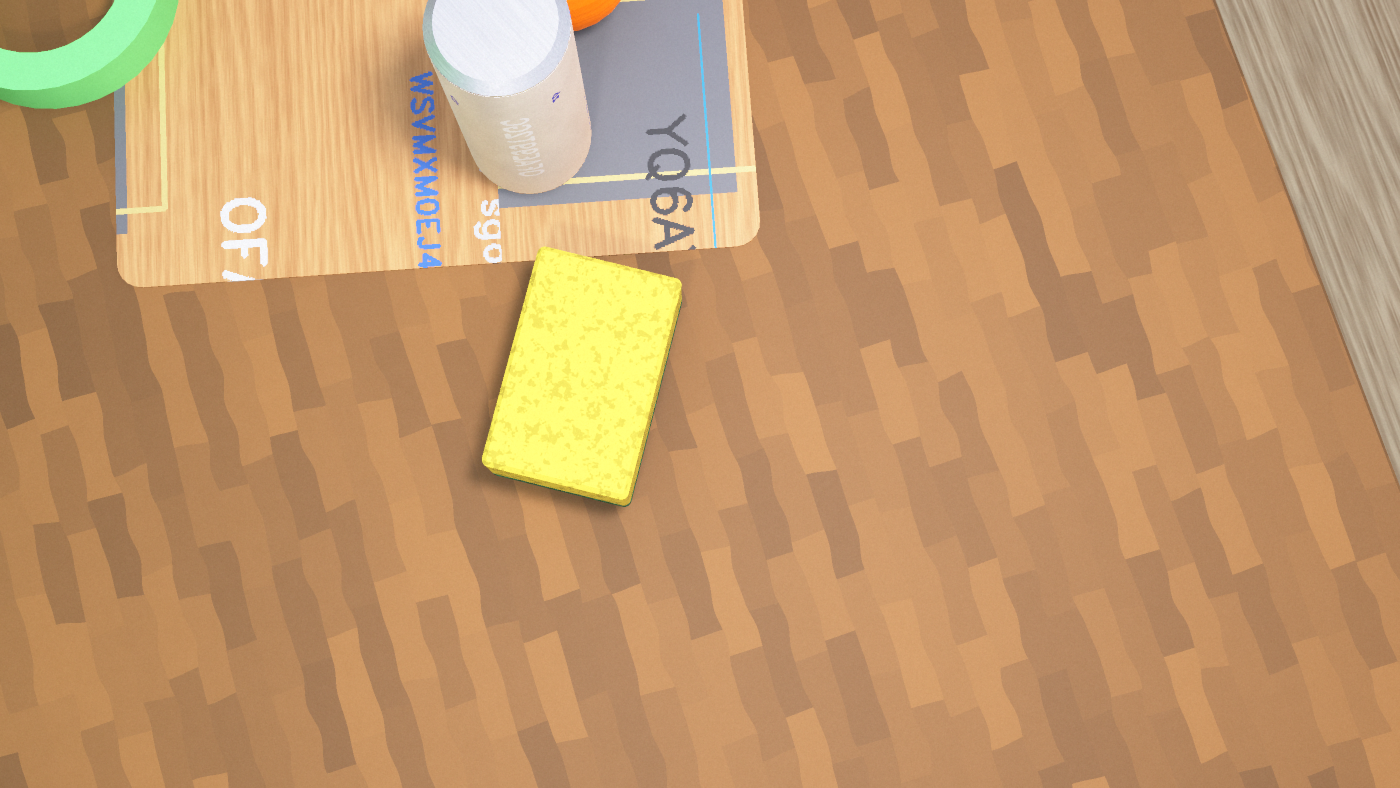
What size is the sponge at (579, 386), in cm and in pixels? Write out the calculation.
Real size ≈ 9.5 cm
Edge pixels: (554, 489), (611, 263)
Size in the image = √((611 - 554)² + (489 - 263)²) = 233 px
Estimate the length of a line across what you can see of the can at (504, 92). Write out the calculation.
Real size ≈ 5.1 cm
Edge pixels: (449, 103), (581, 78)
Size in the image = √((581 - 449)² + (103 - 78)²) = 134 px
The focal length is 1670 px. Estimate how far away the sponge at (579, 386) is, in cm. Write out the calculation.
Depth = focal length × real size / size in the image = 1670 × 9.5 / 233 = 68.1 cm
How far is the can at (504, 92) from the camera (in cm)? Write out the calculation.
Depth = focal length × real size / size in the image = 1670 × 5.1 / 134 = 63.6 cm
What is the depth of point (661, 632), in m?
0.69
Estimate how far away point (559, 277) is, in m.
0.68
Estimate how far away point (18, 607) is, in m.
0.69
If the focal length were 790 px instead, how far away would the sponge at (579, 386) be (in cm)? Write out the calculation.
Depth = focal length × real size / size in the image = 790 × 9.5 / 233 = 32.2 cm
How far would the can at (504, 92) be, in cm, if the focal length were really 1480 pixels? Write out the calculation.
Depth = focal length × real size / size in the image = 1480 × 5.1 / 134 = 56.3 cm
